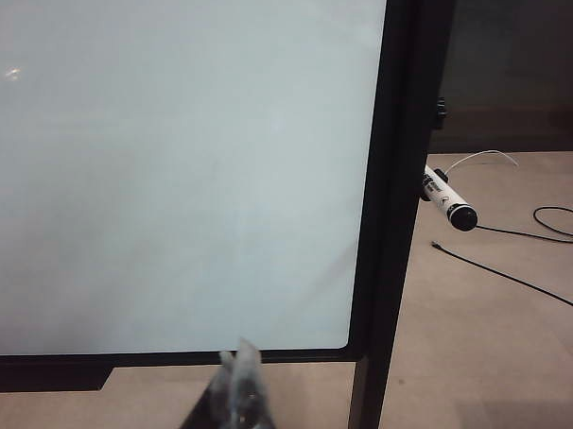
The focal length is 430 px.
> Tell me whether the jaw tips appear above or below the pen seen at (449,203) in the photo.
Below.
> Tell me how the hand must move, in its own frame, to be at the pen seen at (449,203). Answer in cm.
Right 11.2 centimeters, down 5.8 centimeters, forward 16.5 centimeters.
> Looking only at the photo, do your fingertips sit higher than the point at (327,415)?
Yes.
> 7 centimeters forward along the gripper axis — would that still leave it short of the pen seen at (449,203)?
Yes.
